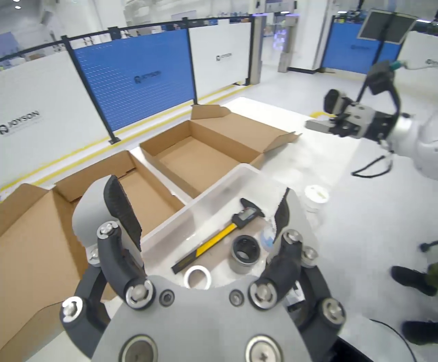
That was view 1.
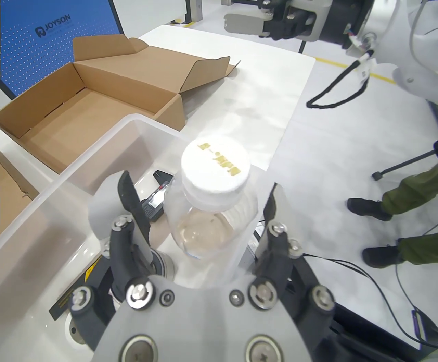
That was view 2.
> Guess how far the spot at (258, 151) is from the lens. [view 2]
0.302 meters.
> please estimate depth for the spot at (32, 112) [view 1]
1.516 meters.
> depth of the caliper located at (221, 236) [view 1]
0.351 meters.
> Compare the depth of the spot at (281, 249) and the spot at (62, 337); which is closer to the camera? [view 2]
The spot at (281, 249).
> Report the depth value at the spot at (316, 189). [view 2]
1.091 meters.
